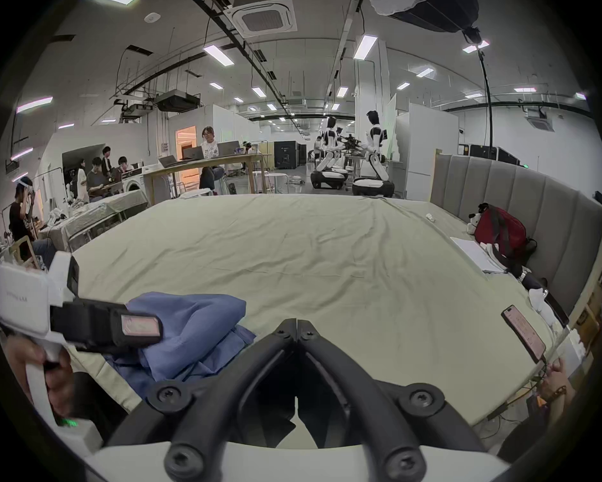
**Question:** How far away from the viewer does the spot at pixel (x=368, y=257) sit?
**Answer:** Approximately 44.8 centimeters.

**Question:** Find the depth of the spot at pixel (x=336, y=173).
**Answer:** 361.7 centimeters from the camera.

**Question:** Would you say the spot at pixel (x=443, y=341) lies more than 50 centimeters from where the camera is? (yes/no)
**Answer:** no

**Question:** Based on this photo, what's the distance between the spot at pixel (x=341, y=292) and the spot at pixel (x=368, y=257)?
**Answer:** About 15.7 centimeters apart.

